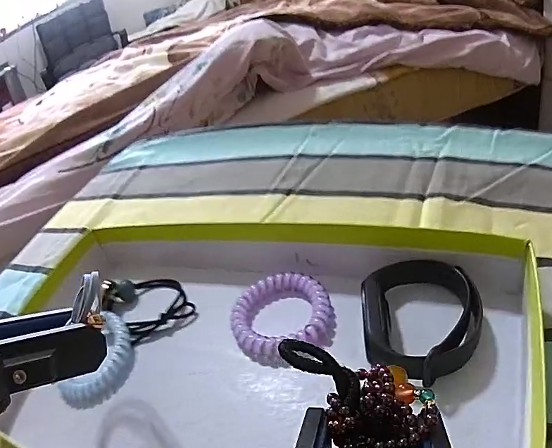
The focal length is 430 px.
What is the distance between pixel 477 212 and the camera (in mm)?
248

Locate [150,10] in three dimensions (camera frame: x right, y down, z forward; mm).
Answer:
(-907, -1470, 2625)

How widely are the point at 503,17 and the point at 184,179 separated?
102.9 cm

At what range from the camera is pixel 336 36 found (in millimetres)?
943

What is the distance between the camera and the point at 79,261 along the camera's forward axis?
0.931 ft

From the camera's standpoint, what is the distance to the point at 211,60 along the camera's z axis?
0.749m

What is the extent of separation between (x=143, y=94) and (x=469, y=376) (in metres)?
0.940

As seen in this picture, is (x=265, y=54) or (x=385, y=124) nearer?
(x=385, y=124)

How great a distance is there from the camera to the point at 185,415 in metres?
0.184

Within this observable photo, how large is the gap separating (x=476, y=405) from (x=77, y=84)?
1.744m

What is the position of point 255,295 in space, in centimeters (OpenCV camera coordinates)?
(-1.1, 3.7, 22.7)

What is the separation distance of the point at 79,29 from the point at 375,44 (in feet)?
7.310

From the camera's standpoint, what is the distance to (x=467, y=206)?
0.836ft

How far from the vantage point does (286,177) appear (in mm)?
336

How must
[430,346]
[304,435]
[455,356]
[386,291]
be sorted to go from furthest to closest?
[386,291]
[430,346]
[455,356]
[304,435]

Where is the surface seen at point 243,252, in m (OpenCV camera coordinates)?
(-0.018, 0.016, 0.248)

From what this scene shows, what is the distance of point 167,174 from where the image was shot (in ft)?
1.333

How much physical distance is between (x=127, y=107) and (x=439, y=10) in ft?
2.691

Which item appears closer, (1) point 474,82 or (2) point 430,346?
(2) point 430,346

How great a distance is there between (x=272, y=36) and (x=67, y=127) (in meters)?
0.450

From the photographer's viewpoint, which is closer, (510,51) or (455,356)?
(455,356)

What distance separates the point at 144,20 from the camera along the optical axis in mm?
2643

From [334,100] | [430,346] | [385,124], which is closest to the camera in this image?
[430,346]
